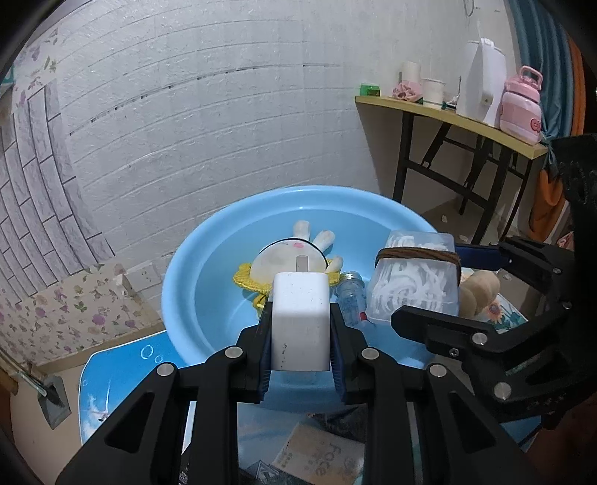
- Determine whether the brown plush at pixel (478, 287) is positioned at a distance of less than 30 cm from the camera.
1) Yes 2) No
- 1)
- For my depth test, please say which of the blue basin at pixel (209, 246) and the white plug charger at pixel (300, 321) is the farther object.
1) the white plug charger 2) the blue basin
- 2)
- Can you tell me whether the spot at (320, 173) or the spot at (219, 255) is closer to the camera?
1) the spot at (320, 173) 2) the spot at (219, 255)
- 2)
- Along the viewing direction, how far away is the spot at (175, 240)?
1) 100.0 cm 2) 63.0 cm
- 2)
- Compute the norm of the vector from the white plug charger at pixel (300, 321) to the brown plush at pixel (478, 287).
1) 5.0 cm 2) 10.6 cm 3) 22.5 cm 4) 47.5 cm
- 3)
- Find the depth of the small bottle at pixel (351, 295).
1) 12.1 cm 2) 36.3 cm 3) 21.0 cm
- 3)
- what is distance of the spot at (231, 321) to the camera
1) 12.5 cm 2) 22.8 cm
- 2)
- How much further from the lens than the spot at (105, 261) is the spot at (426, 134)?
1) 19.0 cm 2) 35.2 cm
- 1)
